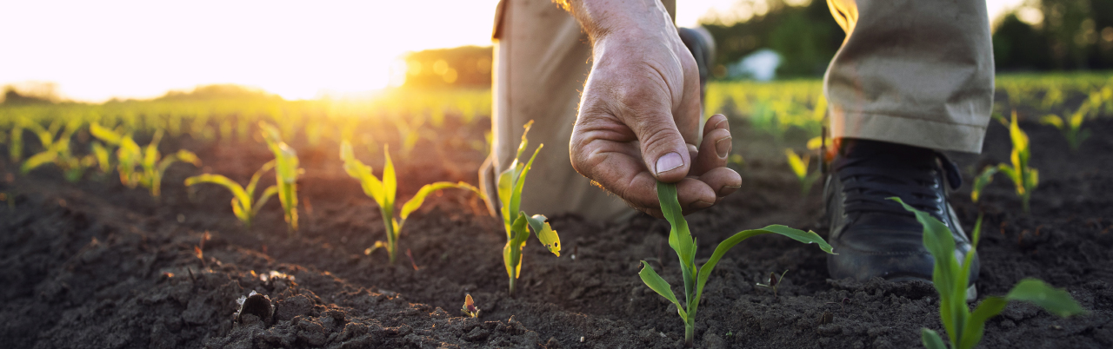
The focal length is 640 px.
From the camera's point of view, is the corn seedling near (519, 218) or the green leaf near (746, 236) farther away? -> the corn seedling
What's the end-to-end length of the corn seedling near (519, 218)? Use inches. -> 5.8 in
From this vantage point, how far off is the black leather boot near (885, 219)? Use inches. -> 24.2 in
